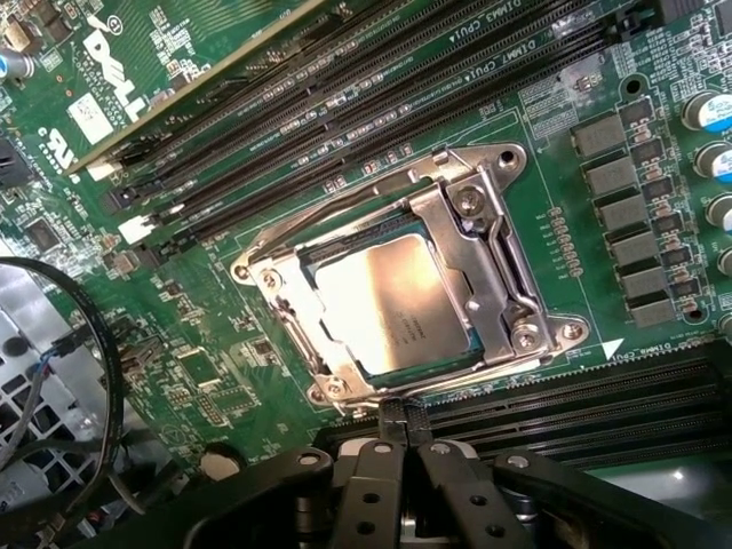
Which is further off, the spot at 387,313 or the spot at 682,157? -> the spot at 387,313
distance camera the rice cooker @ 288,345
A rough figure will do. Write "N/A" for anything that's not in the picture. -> N/A
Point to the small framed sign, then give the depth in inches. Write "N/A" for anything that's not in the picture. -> N/A
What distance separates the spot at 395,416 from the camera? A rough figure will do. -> 5 inches
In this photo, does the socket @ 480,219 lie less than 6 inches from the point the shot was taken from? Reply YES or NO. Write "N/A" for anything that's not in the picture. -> YES
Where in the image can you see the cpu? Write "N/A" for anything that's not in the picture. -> 389,308
